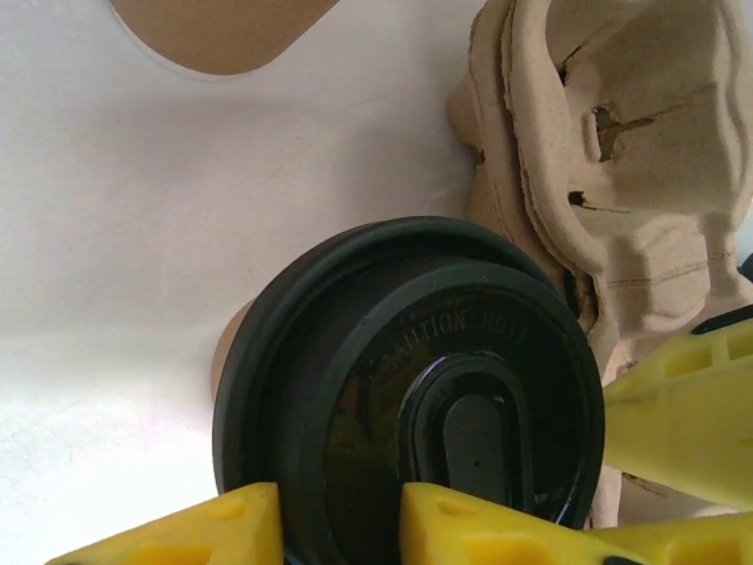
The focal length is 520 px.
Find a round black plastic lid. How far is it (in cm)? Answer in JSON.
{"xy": [412, 352], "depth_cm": 9.3}
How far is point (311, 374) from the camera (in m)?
0.09
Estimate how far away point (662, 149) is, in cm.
19.9
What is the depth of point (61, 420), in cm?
16.2
